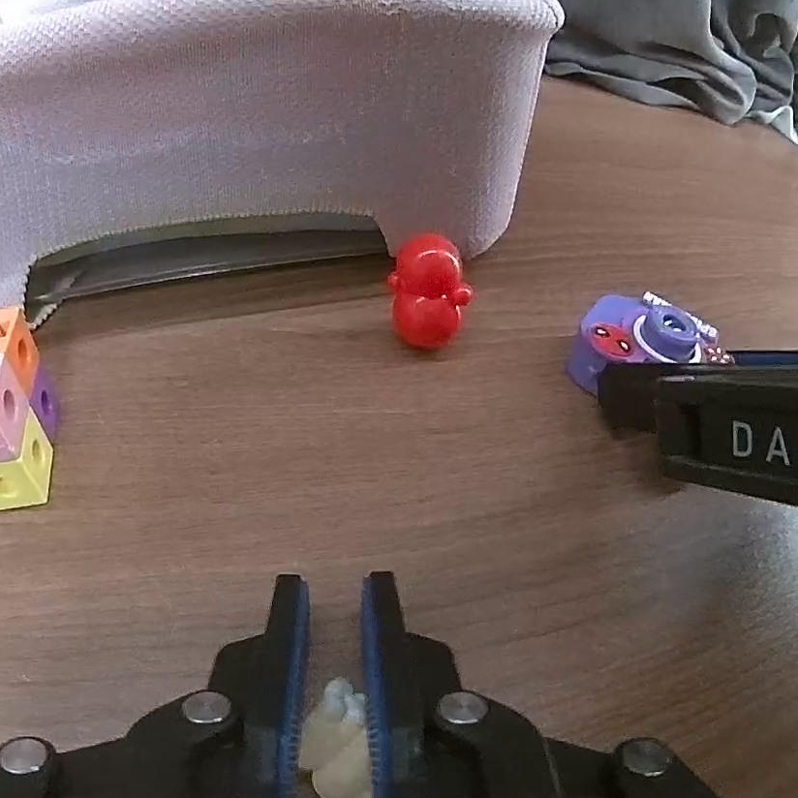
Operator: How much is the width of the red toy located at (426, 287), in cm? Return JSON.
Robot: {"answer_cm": 2}
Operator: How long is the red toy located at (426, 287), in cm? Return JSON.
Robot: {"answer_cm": 4}
